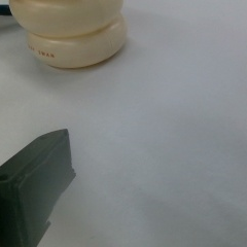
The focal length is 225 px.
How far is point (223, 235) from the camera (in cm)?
11.5
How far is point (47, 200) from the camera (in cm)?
7.4
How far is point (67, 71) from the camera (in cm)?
21.9
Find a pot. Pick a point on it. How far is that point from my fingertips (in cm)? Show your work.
Where the fingertips would meet: pixel (168, 136), depth ~ 11.2 cm
Pot: pixel (72, 31), depth ~ 18.8 cm
Ahead = object depth - fingertip depth = 18.8 - 11.2 = 7.6 cm
Right of the fingertips ~ -7.5 cm
Down from the fingertips ~ -8.4 cm
Total distance = sqrt(ahead**2 + right**2 + down**2) = sqrt(7.6**2 + (-7.5)**2 + (-8.4)**2) = 13.6 cm
